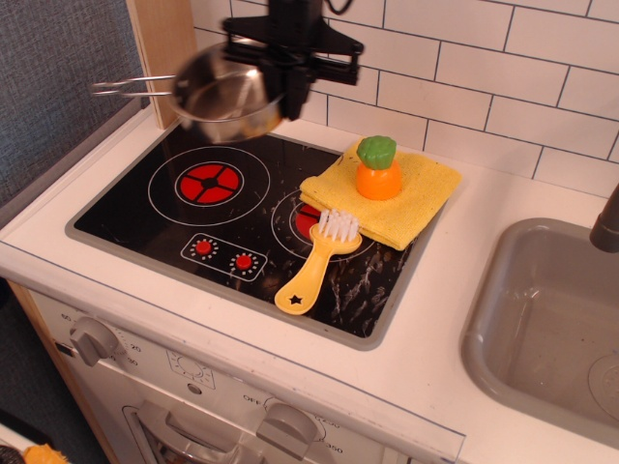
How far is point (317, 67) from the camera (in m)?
0.423
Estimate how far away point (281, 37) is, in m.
0.404
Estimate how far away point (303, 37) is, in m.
0.399
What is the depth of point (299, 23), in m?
0.391
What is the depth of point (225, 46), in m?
0.432
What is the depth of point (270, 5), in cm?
38.7
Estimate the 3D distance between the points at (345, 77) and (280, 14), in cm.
6.5
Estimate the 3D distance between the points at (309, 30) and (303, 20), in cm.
1.4
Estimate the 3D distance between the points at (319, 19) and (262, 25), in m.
0.042
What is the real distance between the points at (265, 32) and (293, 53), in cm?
2.7
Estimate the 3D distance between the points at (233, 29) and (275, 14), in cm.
4.0
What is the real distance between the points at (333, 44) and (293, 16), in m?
0.036
